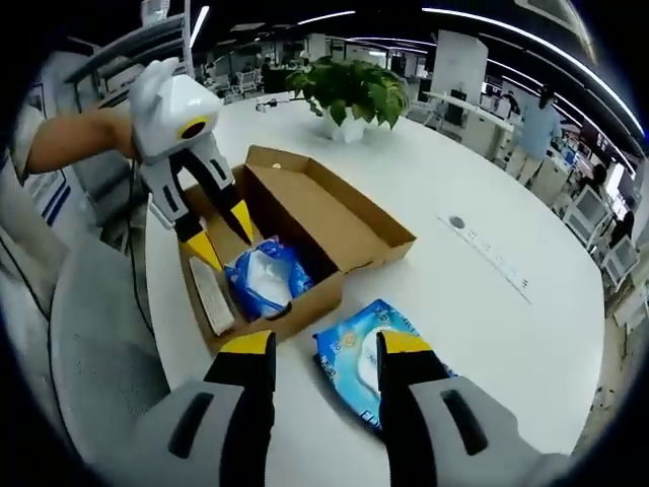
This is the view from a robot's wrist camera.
> whats closer to the camera the pack located at x=266, y=279 or the point at x=296, y=191
the pack located at x=266, y=279
> Depth reading at the point at x=156, y=284?
28.8 centimetres
> What's the camera depth reading for the point at x=365, y=184?
48.3 centimetres
> Now find how far the pack located at x=266, y=279 is from the point at x=235, y=157.
49.3 centimetres
